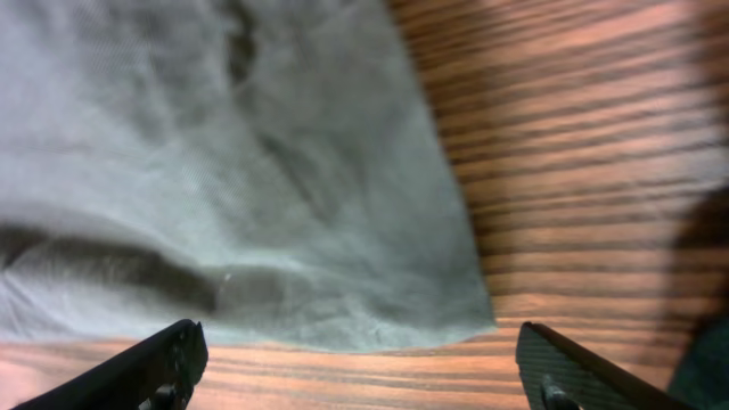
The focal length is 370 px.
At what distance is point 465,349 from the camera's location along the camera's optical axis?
5.29 inches

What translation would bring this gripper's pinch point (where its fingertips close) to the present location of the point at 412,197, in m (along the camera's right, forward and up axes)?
(0.014, 0.006, 0.037)

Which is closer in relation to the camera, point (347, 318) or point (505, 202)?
point (505, 202)

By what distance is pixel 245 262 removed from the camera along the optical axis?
0.443 ft

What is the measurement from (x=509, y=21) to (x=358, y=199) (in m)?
0.06

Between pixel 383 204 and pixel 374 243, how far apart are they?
0.048 feet

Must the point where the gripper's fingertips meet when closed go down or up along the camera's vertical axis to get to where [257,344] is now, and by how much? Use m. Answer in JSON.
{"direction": "down", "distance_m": 0.031}

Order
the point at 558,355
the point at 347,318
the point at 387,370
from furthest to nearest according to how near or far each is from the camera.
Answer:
1. the point at 387,370
2. the point at 347,318
3. the point at 558,355

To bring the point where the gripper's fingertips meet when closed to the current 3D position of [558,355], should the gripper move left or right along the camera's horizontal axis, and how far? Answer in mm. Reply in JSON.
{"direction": "right", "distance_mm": 41}

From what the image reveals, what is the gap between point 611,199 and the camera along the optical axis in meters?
0.09

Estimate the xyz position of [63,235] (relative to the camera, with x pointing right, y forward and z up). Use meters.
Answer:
(-0.136, 0.167, -0.014)

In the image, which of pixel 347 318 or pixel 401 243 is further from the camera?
pixel 347 318

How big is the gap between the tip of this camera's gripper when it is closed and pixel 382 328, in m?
0.04

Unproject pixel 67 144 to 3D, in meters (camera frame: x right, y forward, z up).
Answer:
(-0.103, 0.128, 0.021)

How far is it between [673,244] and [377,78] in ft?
0.27

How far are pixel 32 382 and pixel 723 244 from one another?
1.696 ft

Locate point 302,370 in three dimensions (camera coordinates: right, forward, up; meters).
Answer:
(-0.029, 0.181, -0.082)

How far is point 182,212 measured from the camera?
0.13m

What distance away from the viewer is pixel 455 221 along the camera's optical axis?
0.10m

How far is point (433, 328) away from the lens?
12.8 centimetres

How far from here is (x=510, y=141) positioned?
0.09m

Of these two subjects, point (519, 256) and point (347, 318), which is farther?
point (347, 318)

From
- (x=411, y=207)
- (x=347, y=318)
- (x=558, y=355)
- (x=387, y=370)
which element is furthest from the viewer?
(x=387, y=370)

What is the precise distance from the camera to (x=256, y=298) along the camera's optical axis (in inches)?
5.70

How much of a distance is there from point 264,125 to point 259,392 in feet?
0.57

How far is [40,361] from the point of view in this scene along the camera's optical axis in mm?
311

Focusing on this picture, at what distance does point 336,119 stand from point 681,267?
0.306ft
